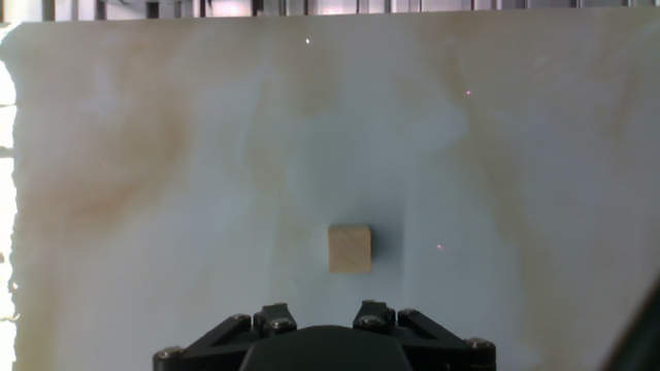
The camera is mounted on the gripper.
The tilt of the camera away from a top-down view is 2 deg.
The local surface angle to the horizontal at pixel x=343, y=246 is 2 deg.
